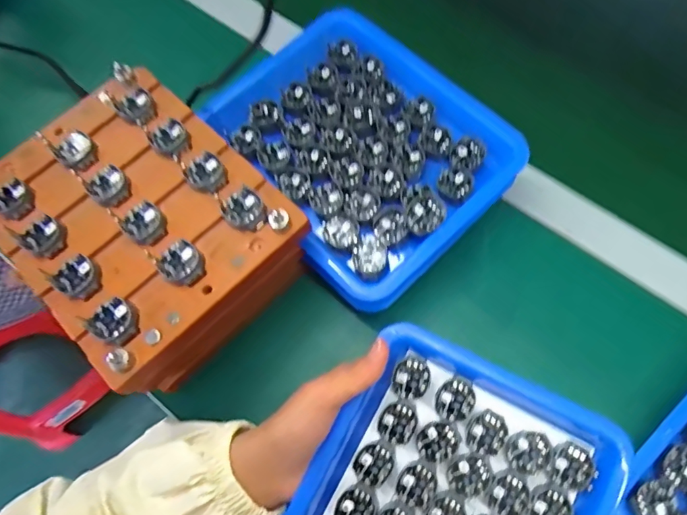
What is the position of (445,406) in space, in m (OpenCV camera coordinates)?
(0.068, 0.098, 0.303)

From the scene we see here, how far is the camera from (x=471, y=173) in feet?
1.175

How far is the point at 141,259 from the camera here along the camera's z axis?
312 mm

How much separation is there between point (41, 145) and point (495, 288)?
33.0 cm

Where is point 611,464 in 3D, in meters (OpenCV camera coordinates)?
(0.163, 0.125, 0.267)

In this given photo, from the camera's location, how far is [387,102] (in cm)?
39.5

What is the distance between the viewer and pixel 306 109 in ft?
1.315

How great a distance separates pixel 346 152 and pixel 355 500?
0.251 m

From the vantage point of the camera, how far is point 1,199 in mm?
343

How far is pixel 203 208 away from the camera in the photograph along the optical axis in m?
0.318

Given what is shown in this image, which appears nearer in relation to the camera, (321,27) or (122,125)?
(122,125)

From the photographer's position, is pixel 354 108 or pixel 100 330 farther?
pixel 354 108

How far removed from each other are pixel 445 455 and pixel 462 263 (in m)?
0.142

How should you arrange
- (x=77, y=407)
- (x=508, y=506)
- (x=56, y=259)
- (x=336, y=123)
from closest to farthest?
(x=508, y=506) → (x=56, y=259) → (x=336, y=123) → (x=77, y=407)

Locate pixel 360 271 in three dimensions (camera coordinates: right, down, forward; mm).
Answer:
(14, 10, 341)

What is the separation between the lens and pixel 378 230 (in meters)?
0.354

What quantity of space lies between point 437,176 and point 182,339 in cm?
21.2

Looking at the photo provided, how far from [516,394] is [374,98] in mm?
255

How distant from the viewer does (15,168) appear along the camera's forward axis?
35.0 centimetres

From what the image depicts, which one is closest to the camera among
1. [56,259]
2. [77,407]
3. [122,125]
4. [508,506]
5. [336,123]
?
[508,506]

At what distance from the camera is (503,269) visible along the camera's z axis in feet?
1.201

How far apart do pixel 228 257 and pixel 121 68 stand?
164mm

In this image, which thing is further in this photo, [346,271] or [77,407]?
[77,407]
